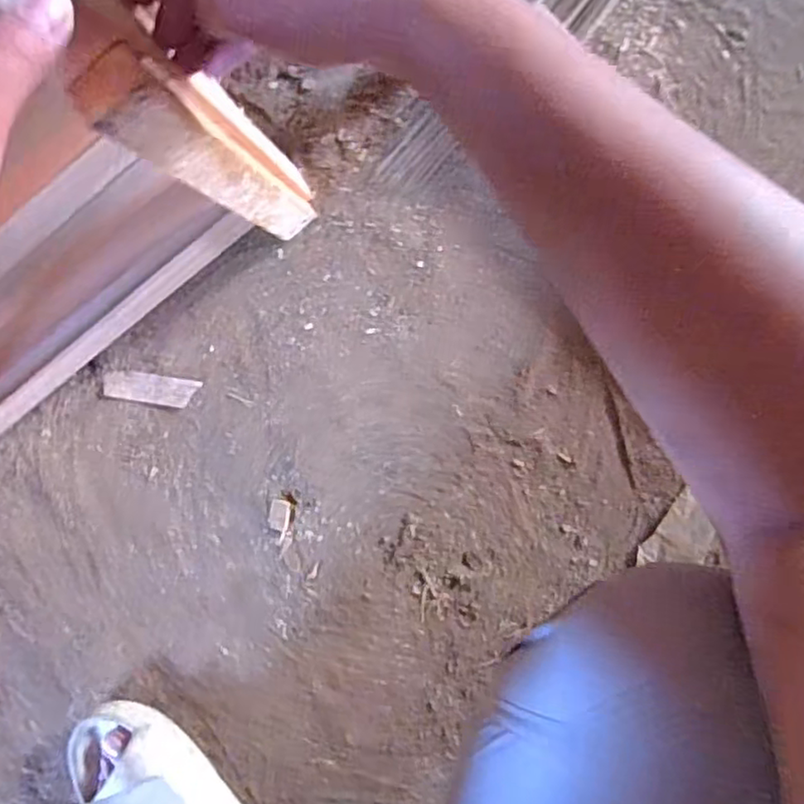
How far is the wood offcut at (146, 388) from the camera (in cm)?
63.0
